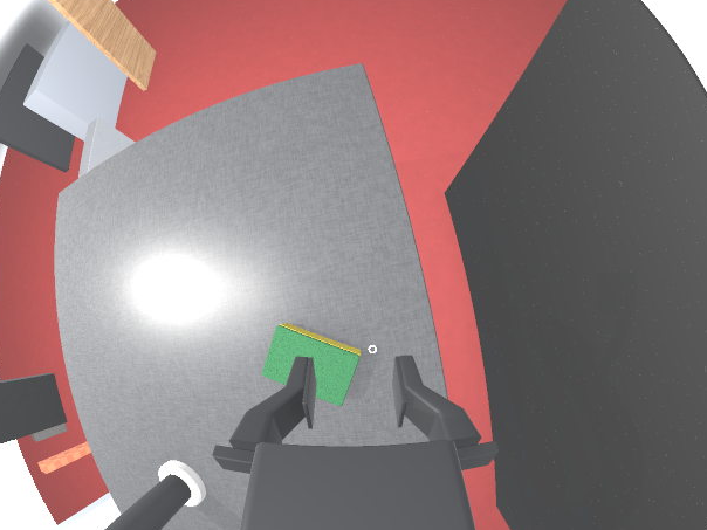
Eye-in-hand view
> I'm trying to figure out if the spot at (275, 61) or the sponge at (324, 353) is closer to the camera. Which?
The sponge at (324, 353)
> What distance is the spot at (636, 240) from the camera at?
About 30.0 cm
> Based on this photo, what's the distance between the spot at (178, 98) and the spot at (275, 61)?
About 68.1 cm
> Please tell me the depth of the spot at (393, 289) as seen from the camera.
About 35.9 cm
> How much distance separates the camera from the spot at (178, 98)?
About 143.9 cm
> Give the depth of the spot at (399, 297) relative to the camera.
About 35.8 cm
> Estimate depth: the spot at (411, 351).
About 35.0 cm
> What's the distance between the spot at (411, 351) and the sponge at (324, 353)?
About 10.9 cm
